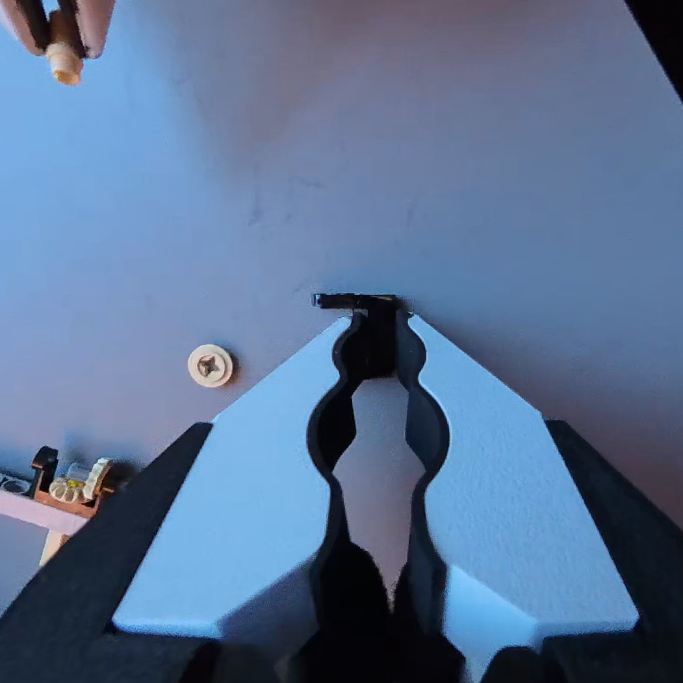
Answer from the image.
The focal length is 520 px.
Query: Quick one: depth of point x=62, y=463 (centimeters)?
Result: Roughly 16.9 cm.
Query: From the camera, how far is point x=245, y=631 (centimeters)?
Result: Roughly 6.3 cm from the viewpoint.
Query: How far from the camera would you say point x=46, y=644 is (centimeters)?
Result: Approximately 6.2 cm.
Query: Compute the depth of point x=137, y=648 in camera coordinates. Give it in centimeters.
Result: Its depth is about 6.1 cm.
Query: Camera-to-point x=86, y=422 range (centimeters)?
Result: It's about 16.6 cm away.
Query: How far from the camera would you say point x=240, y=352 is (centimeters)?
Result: Estimated at 15.9 cm.
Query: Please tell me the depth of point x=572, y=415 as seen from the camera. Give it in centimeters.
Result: Around 15.2 cm.
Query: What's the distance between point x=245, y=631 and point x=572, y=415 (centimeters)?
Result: The distance is about 12.2 cm.
